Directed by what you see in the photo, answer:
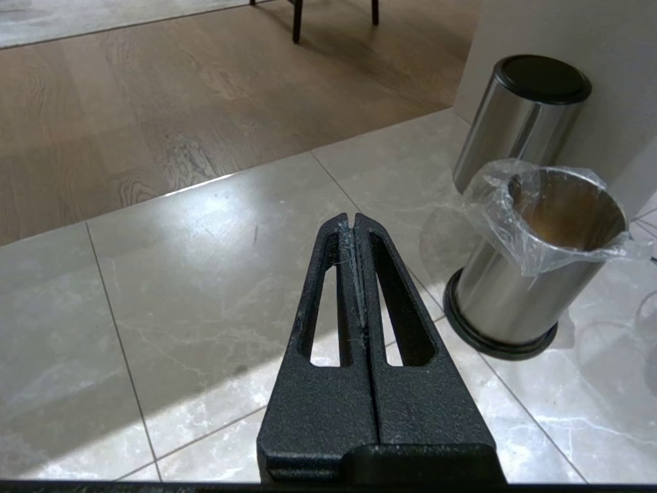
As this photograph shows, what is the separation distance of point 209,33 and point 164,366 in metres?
1.440

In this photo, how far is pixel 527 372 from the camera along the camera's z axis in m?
0.858

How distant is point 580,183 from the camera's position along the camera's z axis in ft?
2.506

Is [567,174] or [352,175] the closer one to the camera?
[567,174]

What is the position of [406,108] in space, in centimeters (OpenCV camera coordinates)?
(24.9, -44.5, 146.1)

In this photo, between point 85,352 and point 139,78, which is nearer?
point 85,352

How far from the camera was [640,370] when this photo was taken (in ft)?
2.868

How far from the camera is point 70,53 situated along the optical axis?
5.271ft

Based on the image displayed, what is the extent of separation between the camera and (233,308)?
2.984 ft

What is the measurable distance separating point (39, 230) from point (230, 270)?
0.474m

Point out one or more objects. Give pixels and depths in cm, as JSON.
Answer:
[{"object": "trash bin", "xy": [532, 267], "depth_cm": 63.7}]

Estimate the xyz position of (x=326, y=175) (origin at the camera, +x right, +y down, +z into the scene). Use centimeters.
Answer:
(-0.9, -19.0, 121.1)

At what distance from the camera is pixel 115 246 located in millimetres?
997

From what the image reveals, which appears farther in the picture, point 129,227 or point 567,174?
point 129,227

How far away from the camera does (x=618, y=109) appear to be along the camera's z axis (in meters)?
0.980

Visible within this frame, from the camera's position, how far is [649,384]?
854 mm

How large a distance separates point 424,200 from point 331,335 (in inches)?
19.81

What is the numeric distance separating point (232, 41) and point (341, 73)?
47.7 centimetres
